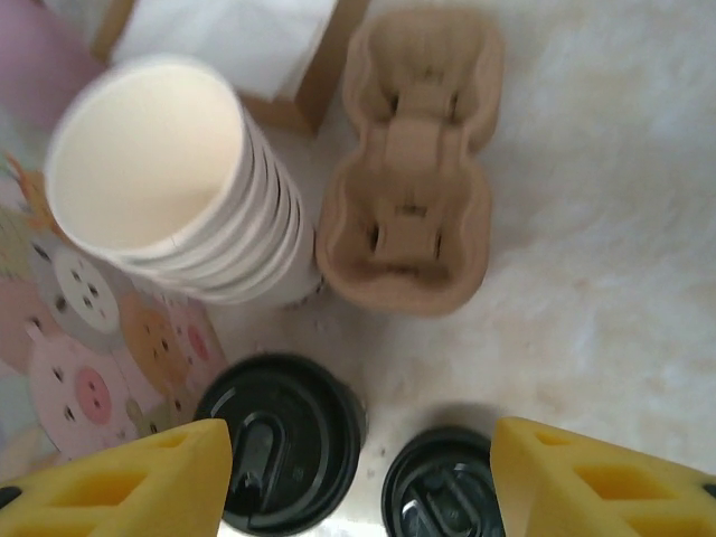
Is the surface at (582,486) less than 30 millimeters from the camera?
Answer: No.
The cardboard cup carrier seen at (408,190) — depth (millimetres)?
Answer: 298
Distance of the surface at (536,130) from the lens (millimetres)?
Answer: 342
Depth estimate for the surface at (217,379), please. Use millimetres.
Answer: 228
